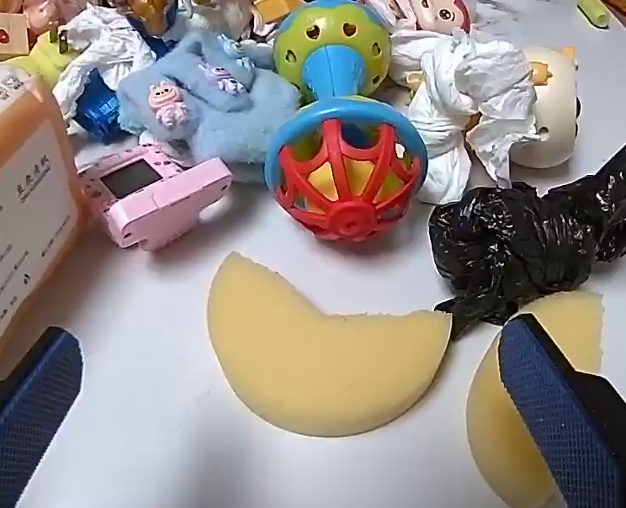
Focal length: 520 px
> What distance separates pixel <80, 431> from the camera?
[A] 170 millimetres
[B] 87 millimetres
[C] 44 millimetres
A
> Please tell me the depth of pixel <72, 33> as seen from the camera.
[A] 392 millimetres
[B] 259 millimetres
B
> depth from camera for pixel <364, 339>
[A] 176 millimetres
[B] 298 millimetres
A
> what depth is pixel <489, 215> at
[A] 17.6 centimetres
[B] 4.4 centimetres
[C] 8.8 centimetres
A
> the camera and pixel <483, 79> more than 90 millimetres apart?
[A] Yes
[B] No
A
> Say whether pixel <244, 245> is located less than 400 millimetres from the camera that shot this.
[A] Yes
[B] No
A
